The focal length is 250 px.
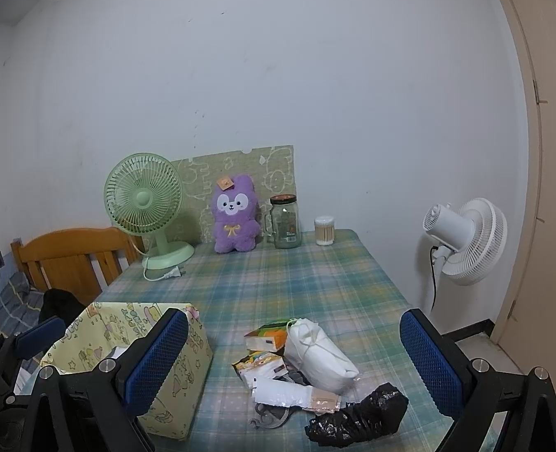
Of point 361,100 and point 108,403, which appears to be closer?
point 108,403

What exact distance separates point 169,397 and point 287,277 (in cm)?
38.3

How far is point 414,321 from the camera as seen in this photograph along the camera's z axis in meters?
0.091

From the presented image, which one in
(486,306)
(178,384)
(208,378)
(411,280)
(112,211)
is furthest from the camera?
(486,306)

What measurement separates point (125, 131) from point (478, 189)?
130.7 cm

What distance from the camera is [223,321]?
1.367 feet

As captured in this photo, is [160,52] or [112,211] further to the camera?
[160,52]

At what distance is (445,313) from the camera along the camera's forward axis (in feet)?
3.074

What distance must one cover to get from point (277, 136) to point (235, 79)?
22.7 cm

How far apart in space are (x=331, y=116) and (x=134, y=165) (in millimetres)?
566

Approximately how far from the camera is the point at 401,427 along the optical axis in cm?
18.3

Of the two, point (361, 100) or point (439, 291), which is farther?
point (439, 291)

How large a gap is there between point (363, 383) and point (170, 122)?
82.1cm

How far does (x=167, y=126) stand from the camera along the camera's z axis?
710mm

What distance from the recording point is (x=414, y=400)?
0.212 metres

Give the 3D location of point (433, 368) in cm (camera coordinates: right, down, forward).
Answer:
(5.6, 5.2, 6.9)

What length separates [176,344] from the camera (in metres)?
0.094

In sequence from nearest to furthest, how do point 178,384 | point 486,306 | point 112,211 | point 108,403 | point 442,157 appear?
point 108,403, point 178,384, point 112,211, point 442,157, point 486,306

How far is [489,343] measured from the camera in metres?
0.906

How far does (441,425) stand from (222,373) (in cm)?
29.0

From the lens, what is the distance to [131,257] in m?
0.796

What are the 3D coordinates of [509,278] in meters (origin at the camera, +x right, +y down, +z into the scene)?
(1.170, 0.253, 0.865)

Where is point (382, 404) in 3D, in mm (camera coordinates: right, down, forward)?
(99, 173, 186)
